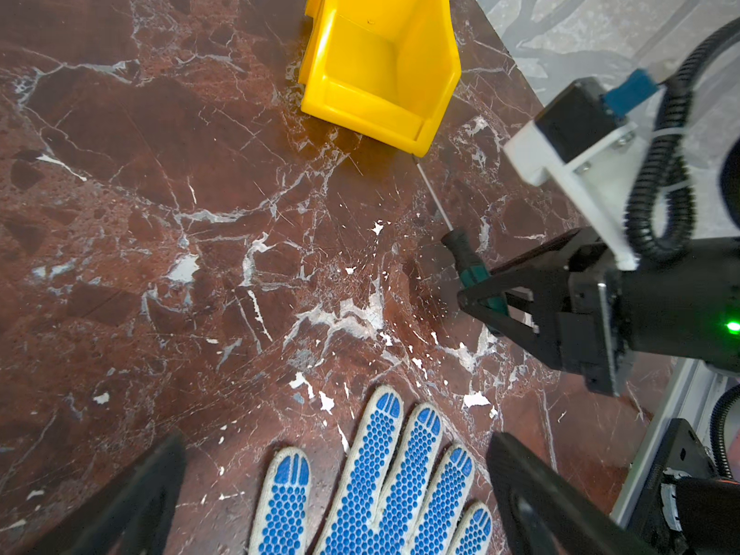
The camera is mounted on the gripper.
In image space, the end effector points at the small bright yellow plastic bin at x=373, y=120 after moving up.
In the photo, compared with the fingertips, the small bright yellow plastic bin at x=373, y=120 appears higher.
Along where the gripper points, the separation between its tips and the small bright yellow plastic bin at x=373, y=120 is 222 mm.
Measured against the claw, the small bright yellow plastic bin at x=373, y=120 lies right.
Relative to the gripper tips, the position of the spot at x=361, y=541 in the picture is lower.
